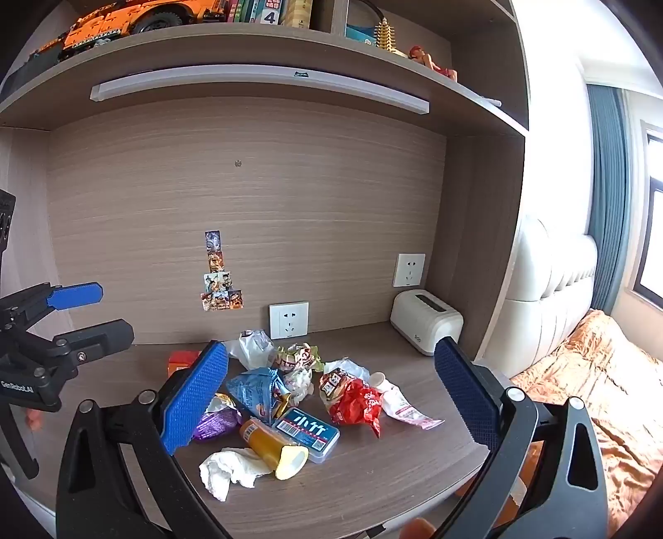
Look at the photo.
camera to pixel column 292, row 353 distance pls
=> Approximately 43.0 cm.
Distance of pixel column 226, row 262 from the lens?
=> Approximately 46.1 cm.
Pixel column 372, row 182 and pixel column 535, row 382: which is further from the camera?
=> Pixel column 535, row 382.
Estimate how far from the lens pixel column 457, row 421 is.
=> Approximately 34.1 cm.
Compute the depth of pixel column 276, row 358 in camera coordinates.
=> Approximately 46.1 cm.
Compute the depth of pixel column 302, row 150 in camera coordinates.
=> Approximately 43.5 cm.
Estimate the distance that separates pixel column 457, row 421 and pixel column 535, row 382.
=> Approximately 65.8 cm.
